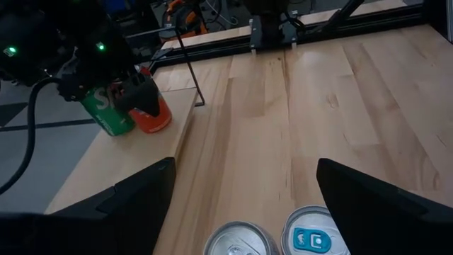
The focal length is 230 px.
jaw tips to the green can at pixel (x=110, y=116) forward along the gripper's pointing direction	29.2 centimeters
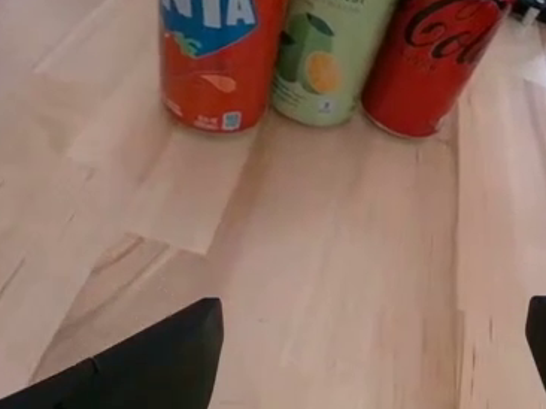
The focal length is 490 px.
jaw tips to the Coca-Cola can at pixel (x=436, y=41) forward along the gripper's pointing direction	20.7 centimeters
